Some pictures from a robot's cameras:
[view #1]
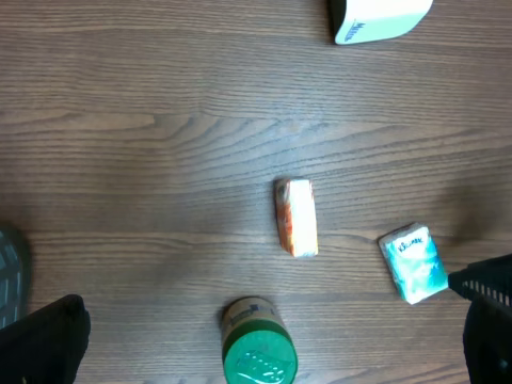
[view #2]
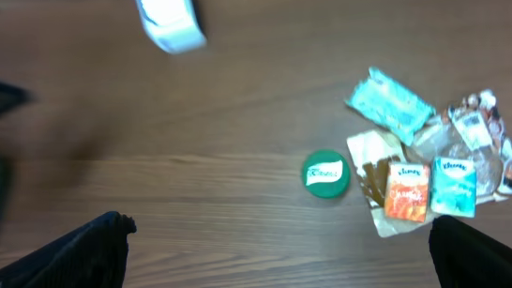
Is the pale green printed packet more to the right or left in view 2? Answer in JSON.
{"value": "right"}
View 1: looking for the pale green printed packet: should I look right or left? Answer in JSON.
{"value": "right"}
